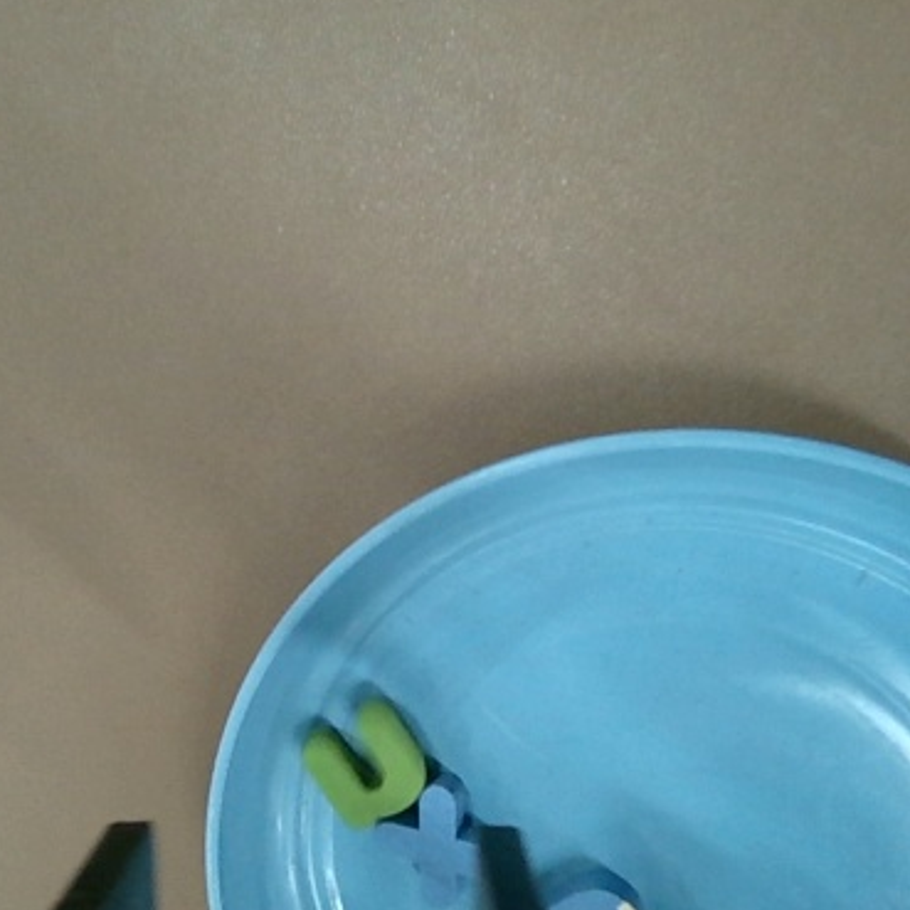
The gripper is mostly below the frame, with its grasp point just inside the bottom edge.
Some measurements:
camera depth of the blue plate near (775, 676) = 0.192 m
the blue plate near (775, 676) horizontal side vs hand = right
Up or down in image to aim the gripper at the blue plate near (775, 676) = up
